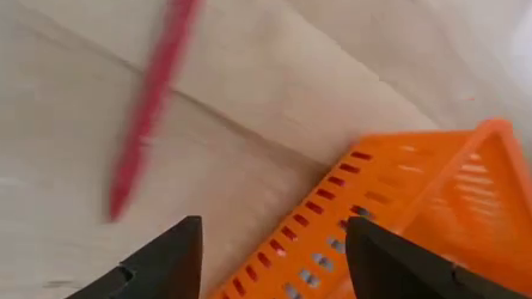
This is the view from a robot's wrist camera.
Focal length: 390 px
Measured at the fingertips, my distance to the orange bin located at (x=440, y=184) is 2.2in.
